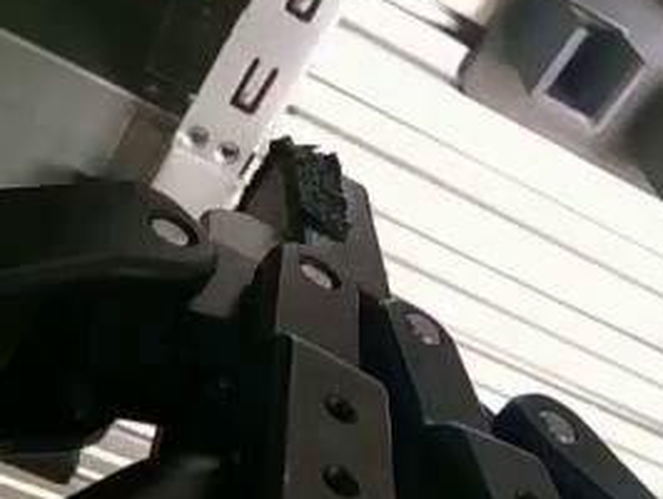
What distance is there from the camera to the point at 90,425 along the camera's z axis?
4.09 inches

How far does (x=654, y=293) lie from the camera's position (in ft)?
1.429

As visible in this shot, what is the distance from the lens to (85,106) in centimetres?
21.0

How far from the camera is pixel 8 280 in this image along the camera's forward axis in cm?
8.9

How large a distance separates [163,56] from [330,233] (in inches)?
4.33

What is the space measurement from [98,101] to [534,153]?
227 millimetres

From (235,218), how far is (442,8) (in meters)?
0.249

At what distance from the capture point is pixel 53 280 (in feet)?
0.305

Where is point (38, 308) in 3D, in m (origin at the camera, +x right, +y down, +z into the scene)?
(-0.028, 0.006, 0.093)

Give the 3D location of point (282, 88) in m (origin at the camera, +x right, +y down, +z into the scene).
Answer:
(-0.010, -0.032, 0.194)

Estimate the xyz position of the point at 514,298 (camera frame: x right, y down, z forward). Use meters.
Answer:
(0.079, 0.021, 0.433)

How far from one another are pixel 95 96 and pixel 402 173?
0.204 m

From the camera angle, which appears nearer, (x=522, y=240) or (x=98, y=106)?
(x=98, y=106)

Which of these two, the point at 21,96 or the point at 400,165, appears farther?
the point at 400,165

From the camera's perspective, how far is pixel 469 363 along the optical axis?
450 mm

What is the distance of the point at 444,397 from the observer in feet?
0.365

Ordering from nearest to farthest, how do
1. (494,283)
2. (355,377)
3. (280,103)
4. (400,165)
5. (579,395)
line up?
(355,377)
(280,103)
(400,165)
(494,283)
(579,395)

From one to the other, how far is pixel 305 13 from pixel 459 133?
0.210 m

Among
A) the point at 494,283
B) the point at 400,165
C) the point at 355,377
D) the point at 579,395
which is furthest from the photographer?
the point at 579,395

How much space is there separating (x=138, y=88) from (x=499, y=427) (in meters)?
0.129

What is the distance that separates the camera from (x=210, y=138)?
200 millimetres

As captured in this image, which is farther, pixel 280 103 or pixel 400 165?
pixel 400 165

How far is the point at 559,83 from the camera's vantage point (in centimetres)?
35.0
